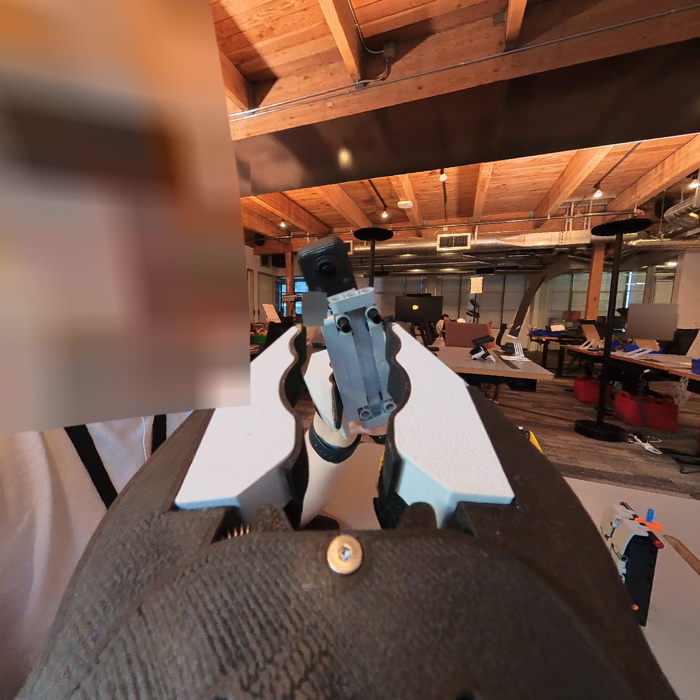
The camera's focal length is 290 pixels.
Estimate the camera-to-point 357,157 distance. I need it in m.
2.81 m

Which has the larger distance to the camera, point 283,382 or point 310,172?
point 310,172

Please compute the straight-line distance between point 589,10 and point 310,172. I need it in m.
2.42 m

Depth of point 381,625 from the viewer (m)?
0.04 m

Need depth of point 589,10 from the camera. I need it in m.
2.15 m

